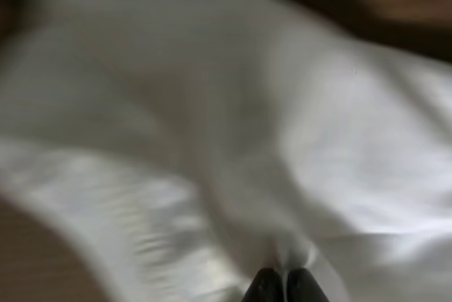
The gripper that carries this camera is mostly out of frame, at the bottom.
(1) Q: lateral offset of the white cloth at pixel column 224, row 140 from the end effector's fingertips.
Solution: Left: 1.4 cm
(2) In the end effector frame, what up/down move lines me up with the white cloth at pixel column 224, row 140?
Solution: Up: 3.2 cm
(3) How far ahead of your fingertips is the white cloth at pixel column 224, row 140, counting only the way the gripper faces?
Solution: 1.8 cm
